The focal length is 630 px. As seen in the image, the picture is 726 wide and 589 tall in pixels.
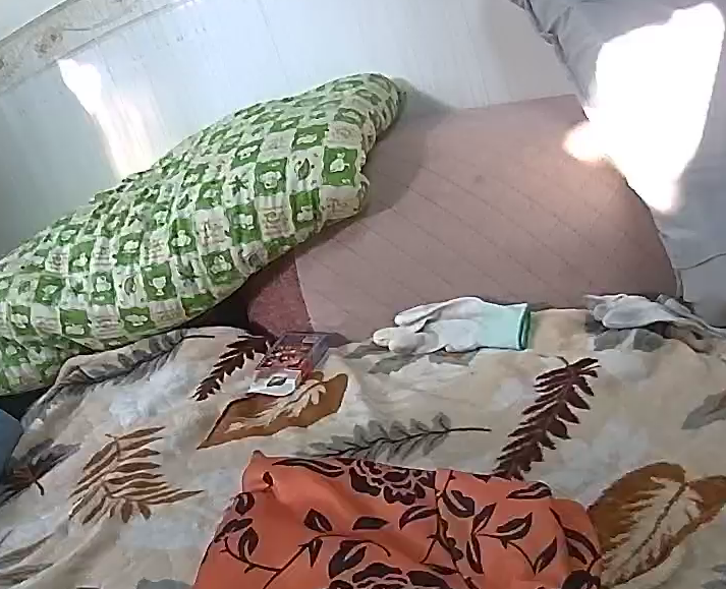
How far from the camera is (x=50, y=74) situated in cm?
102.6

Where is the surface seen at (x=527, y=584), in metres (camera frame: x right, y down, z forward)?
(0.096, 0.152, 0.308)

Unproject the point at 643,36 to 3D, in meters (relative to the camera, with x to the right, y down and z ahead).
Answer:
(0.314, -0.296, 0.601)

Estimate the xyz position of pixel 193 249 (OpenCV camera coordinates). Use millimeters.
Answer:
(-188, -54, 690)

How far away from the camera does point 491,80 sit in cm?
91.1

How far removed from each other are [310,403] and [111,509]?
0.737 feet

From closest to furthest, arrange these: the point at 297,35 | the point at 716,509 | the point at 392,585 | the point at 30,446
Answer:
1. the point at 392,585
2. the point at 716,509
3. the point at 30,446
4. the point at 297,35

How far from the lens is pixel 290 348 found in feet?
2.37

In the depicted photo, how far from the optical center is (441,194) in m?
0.72

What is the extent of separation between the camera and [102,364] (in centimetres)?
74.4

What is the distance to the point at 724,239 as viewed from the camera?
19.62 inches

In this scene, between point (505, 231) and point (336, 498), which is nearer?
point (336, 498)

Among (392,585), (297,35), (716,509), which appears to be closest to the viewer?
(392,585)

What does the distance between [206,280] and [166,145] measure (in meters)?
0.47

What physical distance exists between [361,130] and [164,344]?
35.7 centimetres

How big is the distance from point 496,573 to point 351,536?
90 mm

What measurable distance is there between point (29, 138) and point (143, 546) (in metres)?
0.94

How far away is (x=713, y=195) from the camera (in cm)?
51.3

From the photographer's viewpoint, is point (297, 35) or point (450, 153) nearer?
point (450, 153)

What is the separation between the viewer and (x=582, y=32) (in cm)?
64.4

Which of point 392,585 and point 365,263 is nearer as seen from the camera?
point 392,585

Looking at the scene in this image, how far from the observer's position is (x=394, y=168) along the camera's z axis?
751 mm

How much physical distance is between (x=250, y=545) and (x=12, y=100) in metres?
1.08
